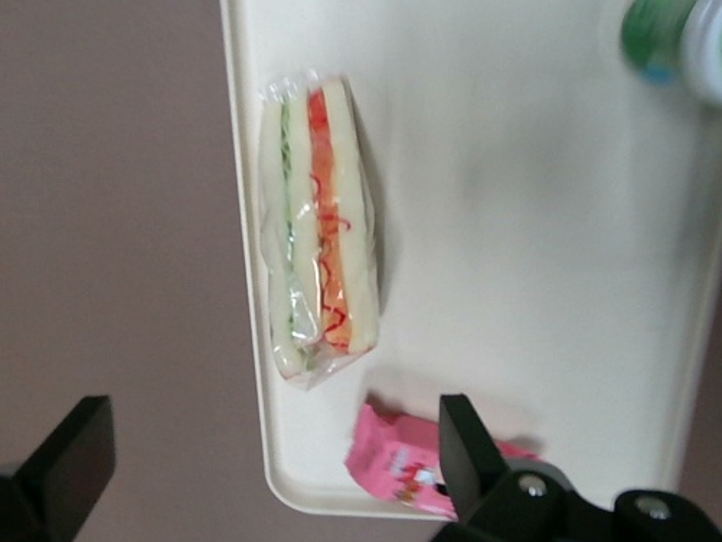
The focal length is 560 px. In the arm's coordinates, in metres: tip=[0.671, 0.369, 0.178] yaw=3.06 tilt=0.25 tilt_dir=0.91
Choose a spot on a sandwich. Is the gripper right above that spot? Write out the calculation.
Sandwich: at (319, 231)
Going straight down, the gripper lands at: (334, 225)
Error right in the image ≈ -0.008 m
Error up in the image ≈ -0.003 m
Image right, in the arm's axes = (cos(yaw), sin(yaw)) = (cos(3.06), sin(3.06)) = (-0.997, 0.082)
Image up, in the arm's axes = (-sin(yaw), cos(yaw)) = (-0.082, -0.997)
Move = error right * image right + error up * image up = -0.008 * (-0.997, 0.082) + (-0.003) * (-0.082, -0.997) = (0.008, 0.002) m
New position = tip + move = (0.671, 0.369) + (0.008, 0.002) = (0.679, 0.371) m
Length of the move = sqrt(0.008^2 + 0.002^2) = 0.008 m
Lined up (within 0.02 m)? 0.008 < 0.02, so yes
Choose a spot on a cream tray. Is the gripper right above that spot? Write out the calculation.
Cream tray: at (499, 152)
Going straight down, the gripper lands at: (334, 225)
Error right in the image ≈ 0.086 m
Error up in the image ≈ 0.029 m
Image right, in the arm's axes = (cos(yaw), sin(yaw)) = (cos(3.06), sin(3.06)) = (-0.997, 0.082)
Image up, in the arm's axes = (-sin(yaw), cos(yaw)) = (-0.082, -0.997)
Move = error right * image right + error up * image up = 0.086 * (-0.997, 0.082) + 0.029 * (-0.082, -0.997) = (-0.088, -0.022) m
New position = tip + move = (0.671, 0.369) + (-0.088, -0.022) = (0.583, 0.347) m
Length of the move = sqrt((-0.088)^2 + (-0.022)^2) = 0.091 m
Lined up (within 0.02 m)? 0.091 >= 0.02, so no
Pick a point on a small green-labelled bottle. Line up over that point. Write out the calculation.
Small green-labelled bottle: at (714, 29)
Going straight down, the gripper lands at: (334, 225)
Error right in the image ≈ 0.145 m
Error up in the image ≈ 0.094 m
Image right, in the arm's axes = (cos(yaw), sin(yaw)) = (cos(3.06), sin(3.06)) = (-0.997, 0.082)
Image up, in the arm's axes = (-sin(yaw), cos(yaw)) = (-0.082, -0.997)
Move = error right * image right + error up * image up = 0.145 * (-0.997, 0.082) + 0.094 * (-0.082, -0.997) = (-0.152, -0.082) m
New position = tip + move = (0.671, 0.369) + (-0.152, -0.082) = (0.519, 0.287) m
Length of the move = sqrt((-0.152)^2 + (-0.082)^2) = 0.173 m
Already lined up (within 0.02 m)? 0.173 >= 0.02, so no
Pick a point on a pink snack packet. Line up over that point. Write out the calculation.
Pink snack packet: at (402, 466)
Going straight down, the gripper lands at: (334, 225)
Error right in the image ≈ 0.040 m
Error up in the image ≈ -0.163 m
Image right, in the arm's axes = (cos(yaw), sin(yaw)) = (cos(3.06), sin(3.06)) = (-0.997, 0.082)
Image up, in the arm's axes = (-sin(yaw), cos(yaw)) = (-0.082, -0.997)
Move = error right * image right + error up * image up = 0.040 * (-0.997, 0.082) + (-0.163) * (-0.082, -0.997) = (-0.027, 0.166) m
New position = tip + move = (0.671, 0.369) + (-0.027, 0.166) = (0.644, 0.535) m
Length of the move = sqrt((-0.027)^2 + 0.166^2) = 0.168 m
Already lined up (within 0.02 m)? 0.168 >= 0.02, so no
